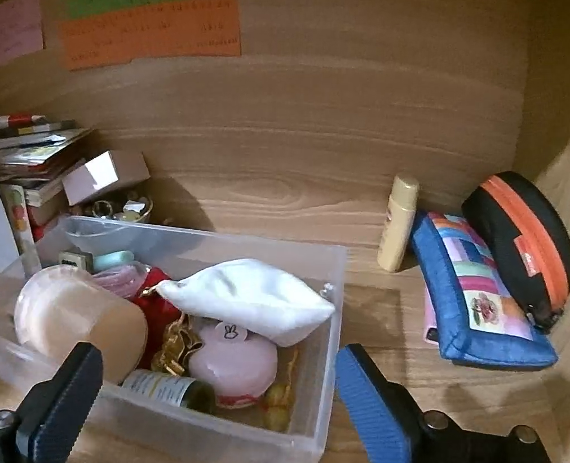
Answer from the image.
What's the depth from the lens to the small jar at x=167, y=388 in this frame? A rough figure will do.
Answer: roughly 7 inches
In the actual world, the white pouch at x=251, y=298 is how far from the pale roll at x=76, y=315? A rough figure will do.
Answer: roughly 4 inches
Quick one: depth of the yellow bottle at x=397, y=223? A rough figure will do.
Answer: roughly 13 inches
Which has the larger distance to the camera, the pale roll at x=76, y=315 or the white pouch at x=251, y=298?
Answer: the white pouch
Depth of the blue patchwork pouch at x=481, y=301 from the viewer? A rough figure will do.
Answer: roughly 9 inches
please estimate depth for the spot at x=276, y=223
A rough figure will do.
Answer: roughly 16 inches
